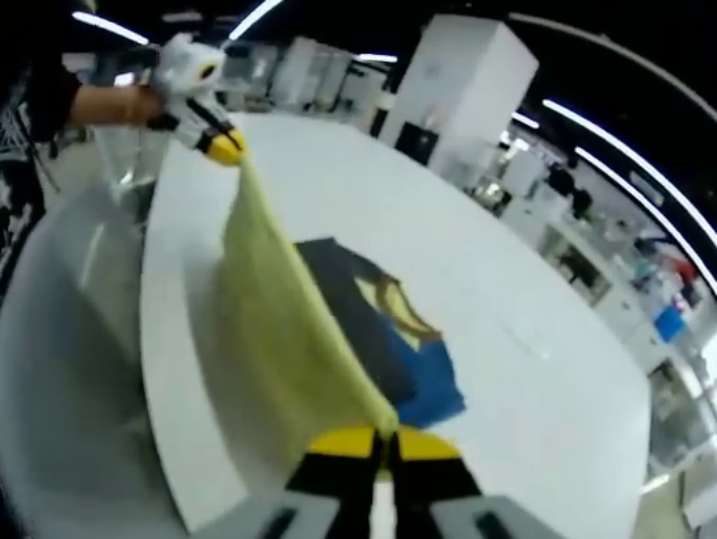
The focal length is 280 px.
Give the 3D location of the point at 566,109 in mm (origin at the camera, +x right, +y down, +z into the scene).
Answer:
(3383, -2852, 3071)

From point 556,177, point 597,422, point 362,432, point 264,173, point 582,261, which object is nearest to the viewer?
point 362,432

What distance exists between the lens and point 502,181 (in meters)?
2.23

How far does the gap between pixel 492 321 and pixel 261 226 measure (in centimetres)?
43.7

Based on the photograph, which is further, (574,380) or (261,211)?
(574,380)

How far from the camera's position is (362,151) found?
118.7 centimetres

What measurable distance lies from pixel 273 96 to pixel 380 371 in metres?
5.83

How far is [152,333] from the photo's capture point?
24.9 centimetres

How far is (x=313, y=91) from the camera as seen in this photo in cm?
486.6

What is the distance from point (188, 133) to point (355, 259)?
329 mm

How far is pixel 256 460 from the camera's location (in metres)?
0.19

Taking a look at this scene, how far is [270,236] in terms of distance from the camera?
0.20 meters

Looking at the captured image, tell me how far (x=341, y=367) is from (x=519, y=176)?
259.6 centimetres

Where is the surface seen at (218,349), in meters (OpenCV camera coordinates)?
(-0.156, 0.084, 0.268)

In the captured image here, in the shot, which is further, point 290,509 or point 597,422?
point 597,422

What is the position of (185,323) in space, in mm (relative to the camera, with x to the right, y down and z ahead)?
(-207, 58, 277)

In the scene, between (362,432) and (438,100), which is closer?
(362,432)

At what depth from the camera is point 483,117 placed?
2.49 metres

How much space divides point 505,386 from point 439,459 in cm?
35.8

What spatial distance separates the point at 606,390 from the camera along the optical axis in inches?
16.22

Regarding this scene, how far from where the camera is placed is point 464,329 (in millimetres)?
427

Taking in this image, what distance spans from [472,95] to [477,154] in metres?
0.66

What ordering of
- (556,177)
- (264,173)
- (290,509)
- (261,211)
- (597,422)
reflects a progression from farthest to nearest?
(556,177) → (264,173) → (597,422) → (261,211) → (290,509)
